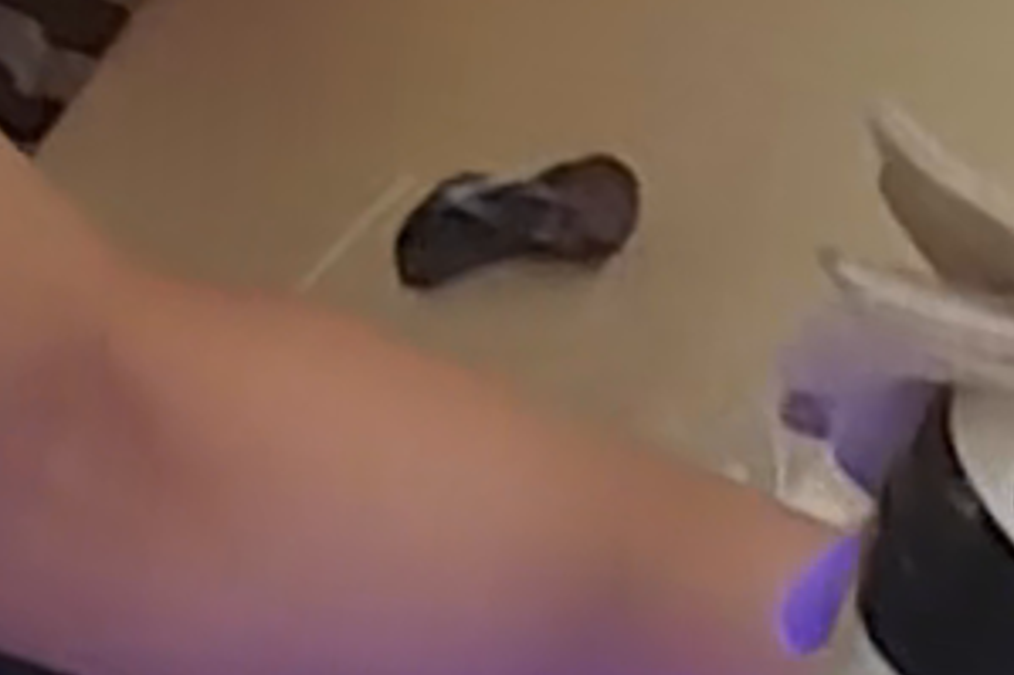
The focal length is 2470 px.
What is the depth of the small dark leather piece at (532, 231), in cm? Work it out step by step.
Endpoints: (393, 241), (640, 205)
Physical size ~ 5.1 cm
Size in pixels = sqrt((640 - 393)**2 + (241 - 205)**2) = 250 px
Distance from the camera = focal length * physical size / size in pixels = 2470 * 5.1 / 250 = 50.4 cm
